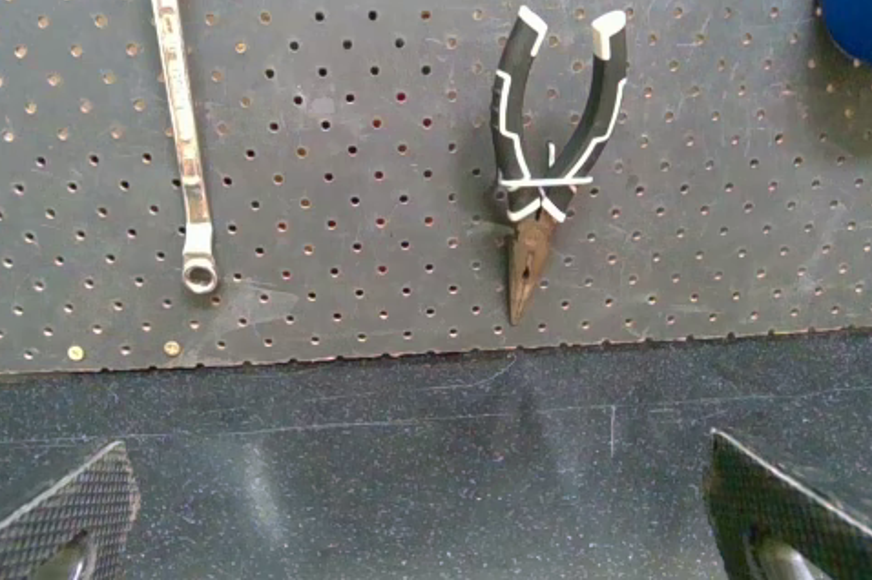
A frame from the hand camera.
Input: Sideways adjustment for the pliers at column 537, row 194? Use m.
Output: right 0.050
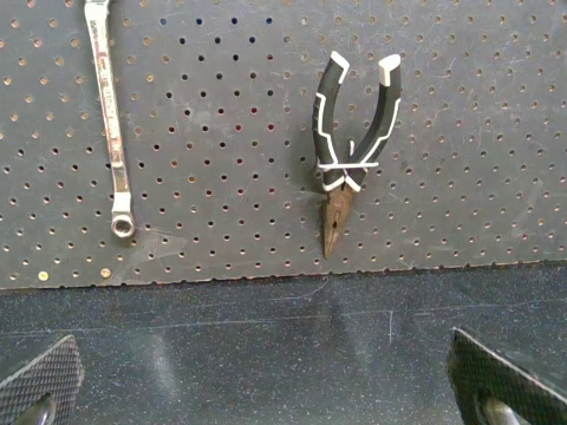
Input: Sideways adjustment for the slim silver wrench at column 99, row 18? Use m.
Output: left 0.121
